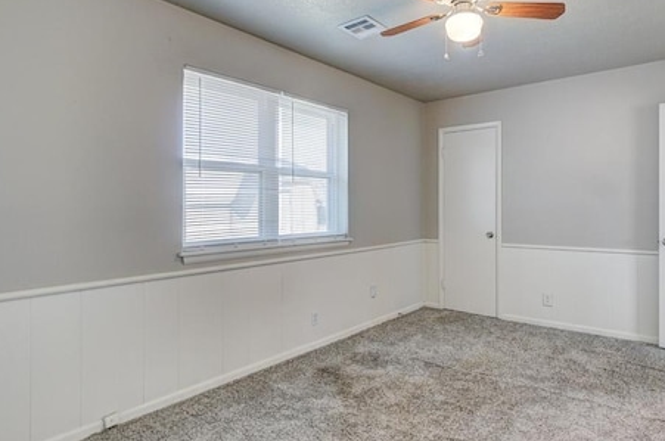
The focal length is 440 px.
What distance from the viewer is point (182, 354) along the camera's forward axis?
9.26 feet

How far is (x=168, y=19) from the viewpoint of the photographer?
2743mm

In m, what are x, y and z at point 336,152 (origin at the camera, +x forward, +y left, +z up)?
(4.01, -0.05, 0.63)

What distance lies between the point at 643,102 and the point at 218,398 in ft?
13.5

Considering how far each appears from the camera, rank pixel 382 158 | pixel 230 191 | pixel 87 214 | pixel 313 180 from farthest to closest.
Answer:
pixel 382 158 > pixel 313 180 > pixel 230 191 > pixel 87 214

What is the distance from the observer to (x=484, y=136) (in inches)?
180

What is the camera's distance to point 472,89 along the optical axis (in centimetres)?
442

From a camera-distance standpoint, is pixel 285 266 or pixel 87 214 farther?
pixel 285 266

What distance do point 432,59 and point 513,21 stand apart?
2.89 feet

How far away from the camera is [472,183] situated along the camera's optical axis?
467 cm

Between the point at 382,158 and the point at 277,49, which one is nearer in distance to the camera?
the point at 277,49

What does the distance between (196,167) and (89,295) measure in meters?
0.96

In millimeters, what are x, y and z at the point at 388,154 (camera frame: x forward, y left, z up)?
(4545, -603, 701)

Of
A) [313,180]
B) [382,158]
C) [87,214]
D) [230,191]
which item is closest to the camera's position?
[87,214]

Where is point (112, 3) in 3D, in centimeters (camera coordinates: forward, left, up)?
(250, 120, 120)

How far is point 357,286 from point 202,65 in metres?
2.33

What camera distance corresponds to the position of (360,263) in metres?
4.19

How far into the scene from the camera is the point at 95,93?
244 cm

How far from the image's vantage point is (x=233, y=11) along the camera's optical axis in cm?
280

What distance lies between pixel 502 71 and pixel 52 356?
3.86 metres

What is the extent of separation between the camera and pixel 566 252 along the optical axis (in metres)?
4.04

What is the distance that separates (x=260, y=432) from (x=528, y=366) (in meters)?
1.99
